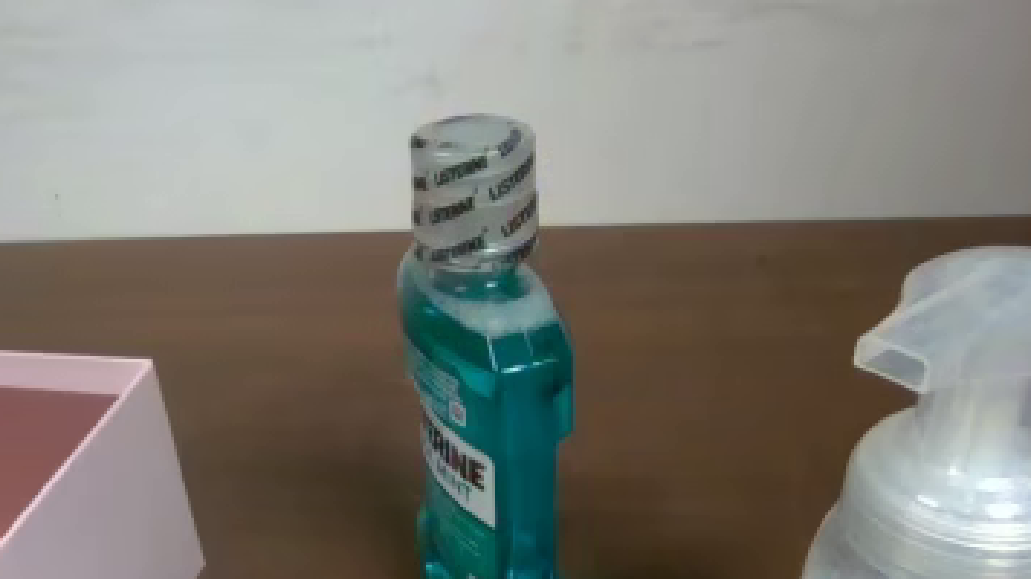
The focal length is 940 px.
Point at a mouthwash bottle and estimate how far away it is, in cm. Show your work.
Position in the image: (482, 325)
Edge pixels: (422, 414), (572, 401)
Span in the image = √((572 − 422)² + (414 − 401)²) = 151 px
Real span ≈ 4.2 cm
Distance from the camera = focal length × real span ÷ span in the image = 940 × 4.2 ÷ 151 = 26.1 cm
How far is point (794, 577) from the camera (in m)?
0.333
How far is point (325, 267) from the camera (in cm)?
59.6
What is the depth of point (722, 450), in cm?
39.9
